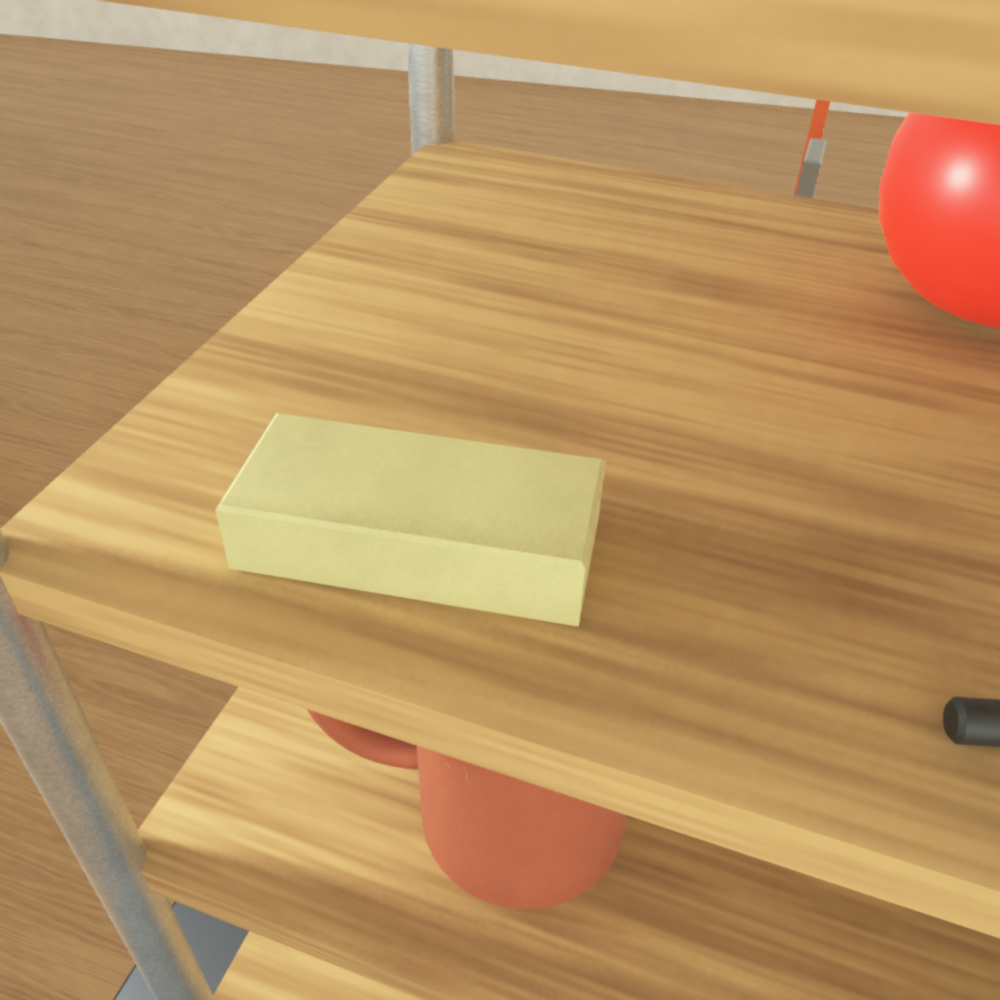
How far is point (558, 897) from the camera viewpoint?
0.28 meters

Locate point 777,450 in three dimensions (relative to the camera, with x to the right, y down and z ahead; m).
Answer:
(0.070, -0.012, 0.241)

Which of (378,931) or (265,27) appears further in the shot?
(265,27)

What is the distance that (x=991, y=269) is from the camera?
25.1 cm

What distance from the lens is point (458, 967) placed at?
0.27m

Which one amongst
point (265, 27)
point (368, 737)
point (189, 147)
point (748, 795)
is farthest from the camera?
point (265, 27)

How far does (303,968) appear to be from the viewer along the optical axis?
1.308 ft

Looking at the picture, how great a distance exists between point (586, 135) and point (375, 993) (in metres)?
3.25

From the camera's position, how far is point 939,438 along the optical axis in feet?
0.81

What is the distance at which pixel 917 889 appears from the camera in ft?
0.54

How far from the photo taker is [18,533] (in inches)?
8.38

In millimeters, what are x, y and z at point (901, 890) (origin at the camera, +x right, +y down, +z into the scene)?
(69, 67, 165)

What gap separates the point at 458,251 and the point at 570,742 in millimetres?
191

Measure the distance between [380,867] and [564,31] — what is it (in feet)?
0.85

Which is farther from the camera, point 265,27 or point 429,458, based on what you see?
point 265,27

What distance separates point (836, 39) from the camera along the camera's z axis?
0.09 metres

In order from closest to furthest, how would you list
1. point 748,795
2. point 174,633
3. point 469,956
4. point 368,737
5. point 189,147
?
point 748,795, point 174,633, point 469,956, point 368,737, point 189,147

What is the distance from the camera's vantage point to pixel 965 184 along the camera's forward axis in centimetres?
24.6

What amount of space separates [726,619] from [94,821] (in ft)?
0.60

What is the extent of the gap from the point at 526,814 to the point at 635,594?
0.265 feet

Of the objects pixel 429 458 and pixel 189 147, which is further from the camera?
pixel 189 147

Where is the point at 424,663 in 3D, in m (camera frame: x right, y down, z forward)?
(-0.015, 0.032, 0.188)

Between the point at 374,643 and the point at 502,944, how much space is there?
0.14 m
